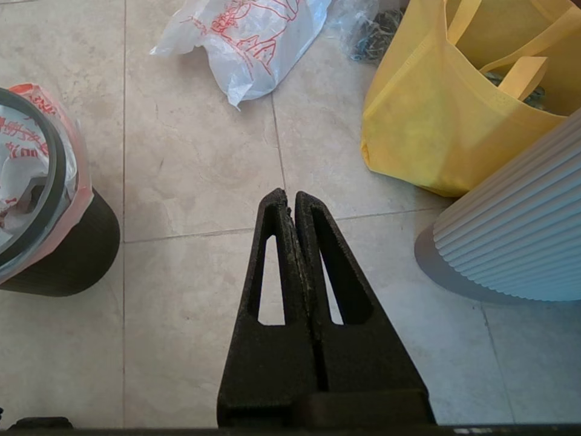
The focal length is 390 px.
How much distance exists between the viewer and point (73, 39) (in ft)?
2.67

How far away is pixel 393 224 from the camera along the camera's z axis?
71.2 centimetres

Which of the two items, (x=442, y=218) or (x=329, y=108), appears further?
(x=329, y=108)

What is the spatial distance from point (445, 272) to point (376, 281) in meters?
0.11

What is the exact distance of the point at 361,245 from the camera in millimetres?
697

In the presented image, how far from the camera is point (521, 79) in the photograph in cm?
44.4

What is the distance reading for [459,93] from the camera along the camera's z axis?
48.8cm

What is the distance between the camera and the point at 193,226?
69.4 centimetres

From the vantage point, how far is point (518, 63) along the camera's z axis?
0.45 meters

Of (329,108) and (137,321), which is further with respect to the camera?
(329,108)

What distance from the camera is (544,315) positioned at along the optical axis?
67.9 centimetres

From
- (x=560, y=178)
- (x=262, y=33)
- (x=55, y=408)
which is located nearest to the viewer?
(x=560, y=178)

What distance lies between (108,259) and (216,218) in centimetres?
19.9

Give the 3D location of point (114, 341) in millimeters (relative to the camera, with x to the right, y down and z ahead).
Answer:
(-293, 205, 624)

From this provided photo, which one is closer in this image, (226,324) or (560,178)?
(560,178)

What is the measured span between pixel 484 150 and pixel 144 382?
605mm

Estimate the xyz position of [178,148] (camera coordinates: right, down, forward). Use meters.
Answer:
(-0.216, -0.133, 0.734)

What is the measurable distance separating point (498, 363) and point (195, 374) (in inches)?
19.25

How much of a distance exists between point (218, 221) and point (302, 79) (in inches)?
13.24

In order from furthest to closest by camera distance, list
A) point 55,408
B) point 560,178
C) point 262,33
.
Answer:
point 262,33, point 55,408, point 560,178

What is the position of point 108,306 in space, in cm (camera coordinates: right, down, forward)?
(-31.0, 15.1, 64.0)

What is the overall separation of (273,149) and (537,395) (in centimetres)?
59.7

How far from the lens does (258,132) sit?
75.1 cm
